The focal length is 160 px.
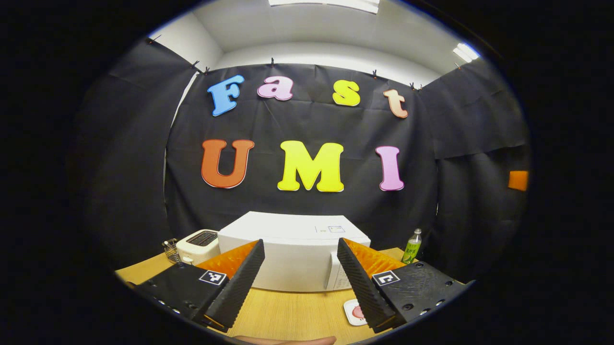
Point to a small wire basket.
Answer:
(170, 249)

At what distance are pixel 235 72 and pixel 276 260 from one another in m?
1.24

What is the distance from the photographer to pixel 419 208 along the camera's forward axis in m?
0.74

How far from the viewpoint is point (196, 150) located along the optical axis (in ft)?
2.32

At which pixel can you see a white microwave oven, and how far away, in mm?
(297,256), 324 mm

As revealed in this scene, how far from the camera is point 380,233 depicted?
73.2 centimetres

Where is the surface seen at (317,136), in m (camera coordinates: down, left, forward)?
(-0.233, -0.064, 0.801)

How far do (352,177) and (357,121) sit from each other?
37.7 cm

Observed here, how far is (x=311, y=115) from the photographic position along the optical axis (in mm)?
812

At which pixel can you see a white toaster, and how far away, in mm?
[197, 245], 339 mm

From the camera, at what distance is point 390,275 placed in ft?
0.21

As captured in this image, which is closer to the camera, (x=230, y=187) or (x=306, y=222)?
(x=306, y=222)

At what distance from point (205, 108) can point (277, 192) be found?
76.6 centimetres

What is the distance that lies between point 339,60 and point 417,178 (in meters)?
1.16

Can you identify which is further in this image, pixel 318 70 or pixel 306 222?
pixel 318 70

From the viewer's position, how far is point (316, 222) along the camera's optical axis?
511 mm

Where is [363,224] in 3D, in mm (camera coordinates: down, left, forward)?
(301, -312, 739)

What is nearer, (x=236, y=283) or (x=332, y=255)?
(x=236, y=283)

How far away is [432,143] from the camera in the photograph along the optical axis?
791mm

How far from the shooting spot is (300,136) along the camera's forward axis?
31.42 inches
